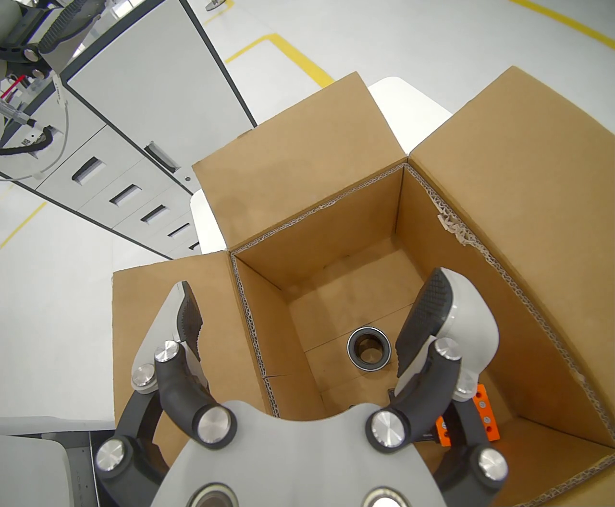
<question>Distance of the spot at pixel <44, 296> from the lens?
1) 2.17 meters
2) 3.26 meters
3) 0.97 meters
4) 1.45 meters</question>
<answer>4</answer>
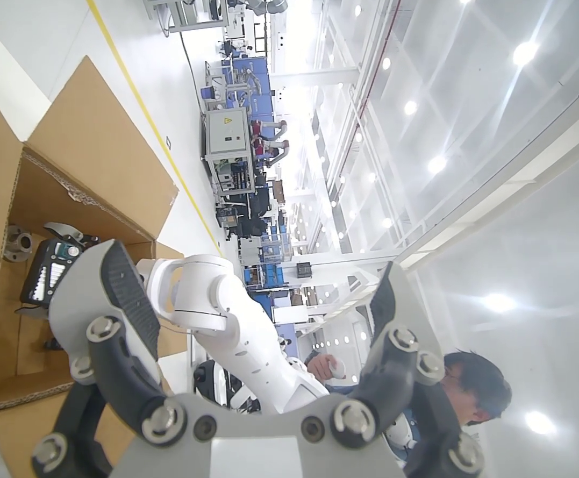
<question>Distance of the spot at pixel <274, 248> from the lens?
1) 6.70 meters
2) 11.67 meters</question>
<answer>1</answer>
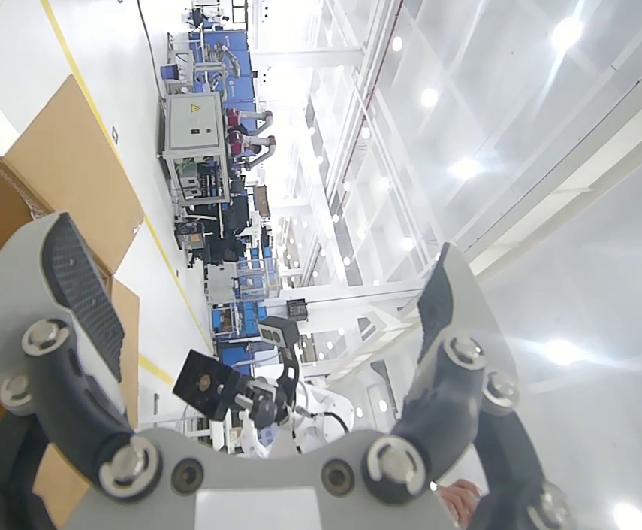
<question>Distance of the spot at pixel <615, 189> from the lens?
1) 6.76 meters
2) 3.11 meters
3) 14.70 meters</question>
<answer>2</answer>
